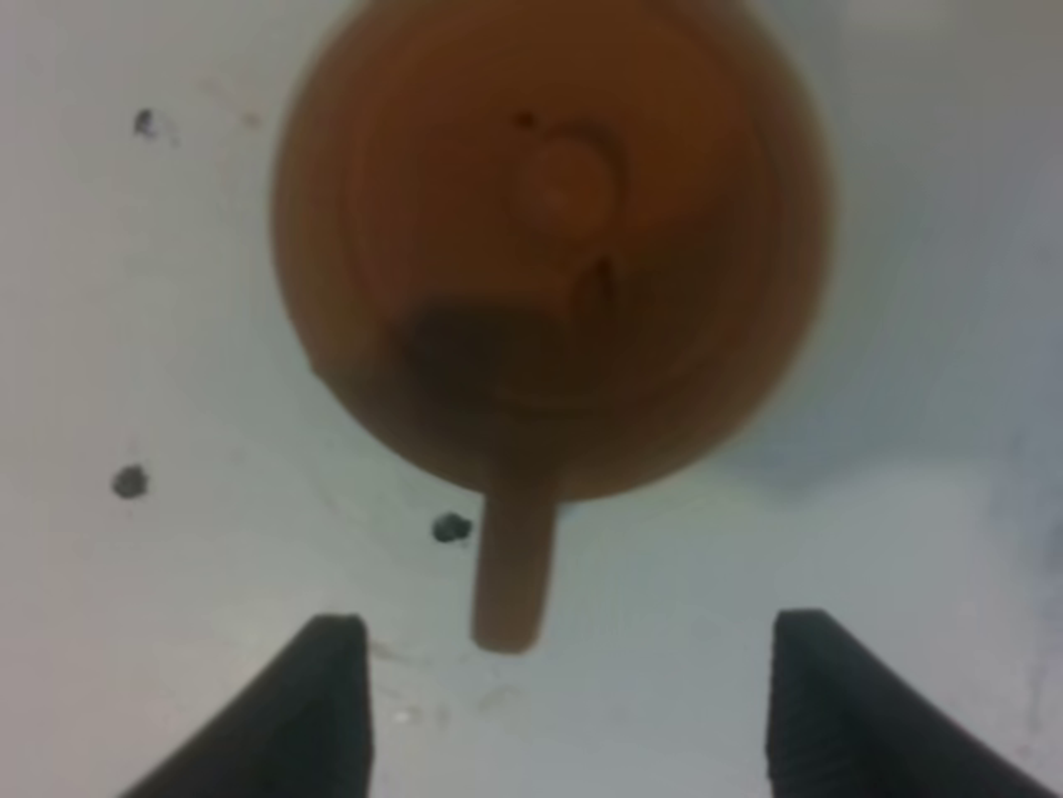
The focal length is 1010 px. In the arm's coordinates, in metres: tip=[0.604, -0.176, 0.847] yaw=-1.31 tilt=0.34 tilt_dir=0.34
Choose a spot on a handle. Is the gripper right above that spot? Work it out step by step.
Handle: pixel (510, 572)
Spot straight below the gripper: (543, 519)
Gap right in the picture ≈ -0.007 m
Gap up in the picture ≈ -0.011 m
Picture right, in the arm's axes = (cos(yaw), sin(yaw)) = (cos(-1.31), sin(-1.31)) = (0.258, -0.966)
Picture up, in the arm's axes = (-sin(yaw), cos(yaw)) = (0.966, 0.258)
Move = gap right × picture right + gap up × picture up = -0.007 × (0.258, -0.966) + (-0.011) × (0.966, 0.258) = (-0.012, 0.004) m
Goal = tip + move = (0.604, -0.176) + (-0.012, 0.004) = (0.592, -0.172) m
Distance to move = √((-0.012)² + 0.004²) = 0.013 m
Lined up (within 0.02 m)? 0.013 < 0.02, so yes
